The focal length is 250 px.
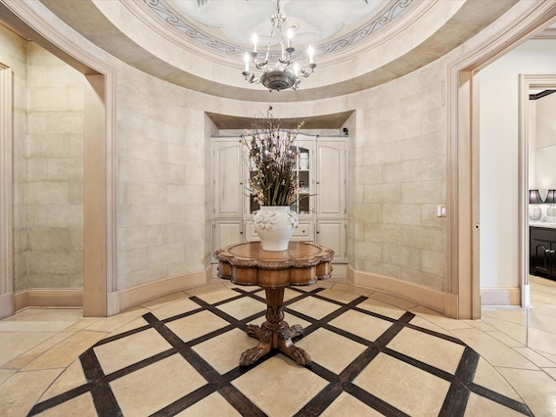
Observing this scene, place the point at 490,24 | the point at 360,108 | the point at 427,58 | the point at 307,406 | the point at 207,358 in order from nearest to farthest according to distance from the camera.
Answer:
the point at 307,406, the point at 207,358, the point at 490,24, the point at 427,58, the point at 360,108

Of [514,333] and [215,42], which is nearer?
[514,333]

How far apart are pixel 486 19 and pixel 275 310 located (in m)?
3.18

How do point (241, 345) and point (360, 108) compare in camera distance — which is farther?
point (360, 108)

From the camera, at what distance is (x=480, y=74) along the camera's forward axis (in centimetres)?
305

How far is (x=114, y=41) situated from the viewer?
2579mm

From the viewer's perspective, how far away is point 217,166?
4117 mm

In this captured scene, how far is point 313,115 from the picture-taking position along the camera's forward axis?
411 cm

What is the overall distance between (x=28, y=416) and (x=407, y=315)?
3.15 metres

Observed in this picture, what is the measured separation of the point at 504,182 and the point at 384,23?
7.66 feet

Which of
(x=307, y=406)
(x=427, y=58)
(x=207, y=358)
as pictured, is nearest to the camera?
(x=307, y=406)

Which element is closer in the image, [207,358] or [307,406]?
[307,406]

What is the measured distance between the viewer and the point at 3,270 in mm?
2724

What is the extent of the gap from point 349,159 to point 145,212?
307cm

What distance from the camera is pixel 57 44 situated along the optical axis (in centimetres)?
222

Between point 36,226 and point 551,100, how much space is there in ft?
27.6

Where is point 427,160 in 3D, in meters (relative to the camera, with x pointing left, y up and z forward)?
(-1.77, 0.58, 3.04)

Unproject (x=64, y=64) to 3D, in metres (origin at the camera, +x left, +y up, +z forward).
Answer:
(2.53, 1.71, 2.98)

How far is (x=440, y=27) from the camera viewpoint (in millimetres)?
2444

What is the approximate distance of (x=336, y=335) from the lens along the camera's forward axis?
236 cm

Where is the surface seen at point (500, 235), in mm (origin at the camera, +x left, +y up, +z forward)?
(-2634, -318, 3042)

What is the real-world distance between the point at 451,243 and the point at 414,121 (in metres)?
1.51

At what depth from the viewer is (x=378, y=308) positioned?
297 centimetres
